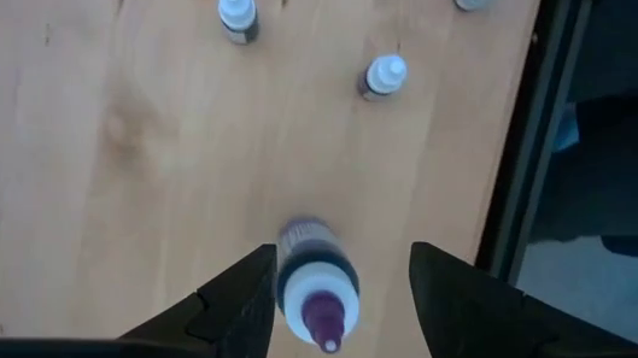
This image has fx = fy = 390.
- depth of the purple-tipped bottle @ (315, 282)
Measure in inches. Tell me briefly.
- Around 5 inches.
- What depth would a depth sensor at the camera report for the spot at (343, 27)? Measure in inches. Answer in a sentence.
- That's 9 inches.
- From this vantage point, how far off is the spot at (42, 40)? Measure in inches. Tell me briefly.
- Depth: 9 inches.
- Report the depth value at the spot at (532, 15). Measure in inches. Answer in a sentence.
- I'd estimate 10 inches.
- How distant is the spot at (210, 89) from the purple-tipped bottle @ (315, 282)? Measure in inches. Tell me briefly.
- About 6 inches apart.
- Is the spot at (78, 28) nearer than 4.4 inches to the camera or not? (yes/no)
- no
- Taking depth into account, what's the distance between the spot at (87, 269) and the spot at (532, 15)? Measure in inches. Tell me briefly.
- Close to 13 inches.
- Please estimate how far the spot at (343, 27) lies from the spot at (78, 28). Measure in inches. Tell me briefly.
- 6 inches
